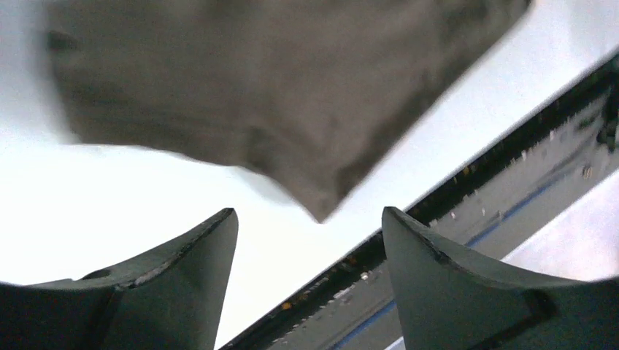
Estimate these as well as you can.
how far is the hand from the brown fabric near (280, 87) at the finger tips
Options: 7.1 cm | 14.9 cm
7.1 cm
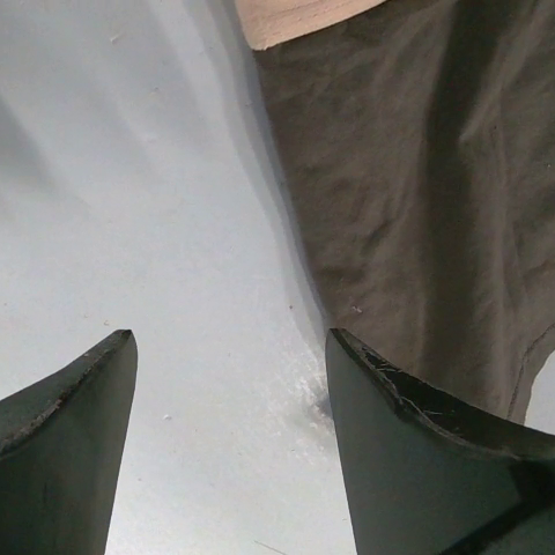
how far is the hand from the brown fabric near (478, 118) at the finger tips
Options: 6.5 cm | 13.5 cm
13.5 cm
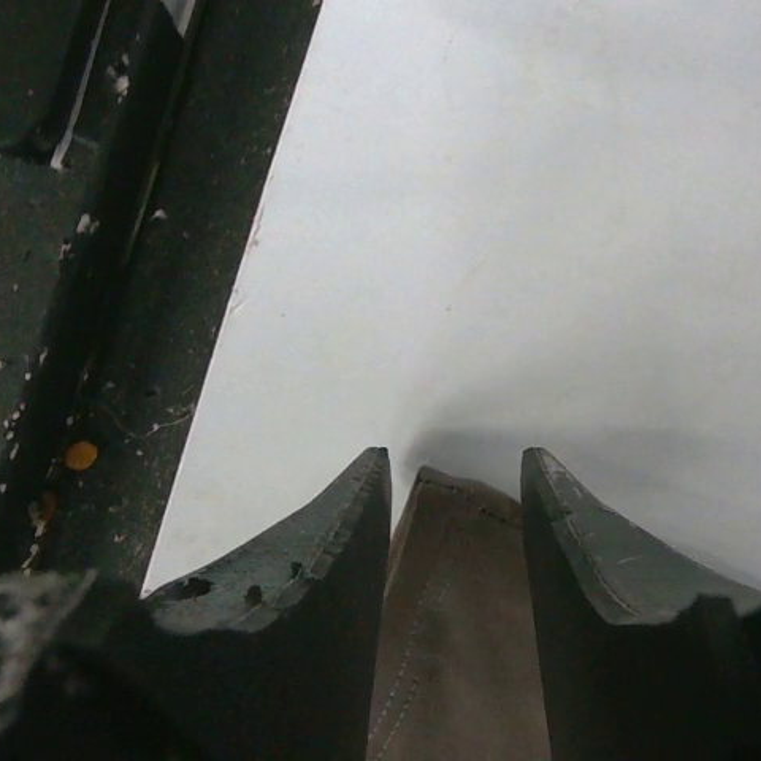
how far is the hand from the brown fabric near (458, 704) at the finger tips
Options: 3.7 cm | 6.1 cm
6.1 cm
